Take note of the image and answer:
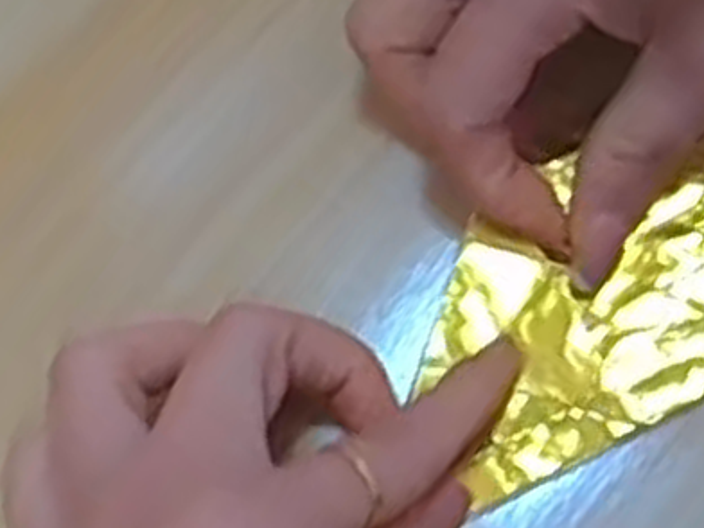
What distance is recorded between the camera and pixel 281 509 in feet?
0.764

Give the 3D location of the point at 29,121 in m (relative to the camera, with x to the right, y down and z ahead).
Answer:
(-0.083, -0.037, 0.365)

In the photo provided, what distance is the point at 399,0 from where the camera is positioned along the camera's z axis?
285mm

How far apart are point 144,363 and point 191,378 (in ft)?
0.039

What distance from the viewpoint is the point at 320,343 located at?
0.887 feet

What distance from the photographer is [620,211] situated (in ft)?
0.930

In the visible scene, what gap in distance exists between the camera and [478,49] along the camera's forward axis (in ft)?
0.870

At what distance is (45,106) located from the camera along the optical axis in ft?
1.202

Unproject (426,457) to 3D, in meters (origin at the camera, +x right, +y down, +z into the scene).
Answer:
(0.014, 0.036, 0.255)

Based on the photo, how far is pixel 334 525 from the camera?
0.777 ft

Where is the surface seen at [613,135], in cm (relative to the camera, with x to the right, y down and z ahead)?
(5.4, -2.6, 27.7)

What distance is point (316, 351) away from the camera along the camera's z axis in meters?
0.269

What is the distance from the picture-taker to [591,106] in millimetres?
298
